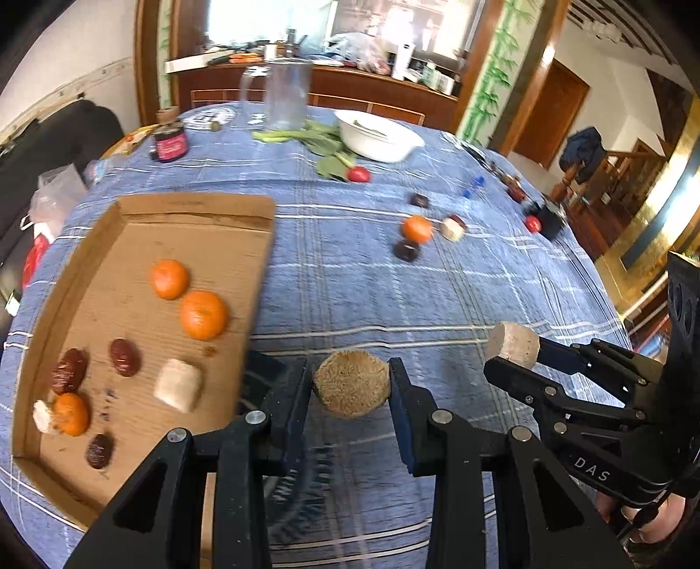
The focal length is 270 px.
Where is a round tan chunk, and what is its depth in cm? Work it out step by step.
Position in the image: (351, 384)
Endpoints: (349, 348), (355, 418)
Size in pixels = √((355 − 349)² + (418 − 348)²) = 70 px
Real size ≈ 2.9 cm
Distance = focal length × real size ÷ size in pixels = 270 × 2.9 ÷ 70 = 11.2 cm
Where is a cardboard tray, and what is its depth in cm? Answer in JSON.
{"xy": [193, 210], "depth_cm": 23.3}
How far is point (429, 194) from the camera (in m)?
0.346
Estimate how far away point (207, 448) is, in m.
0.065
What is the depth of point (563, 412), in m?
0.090
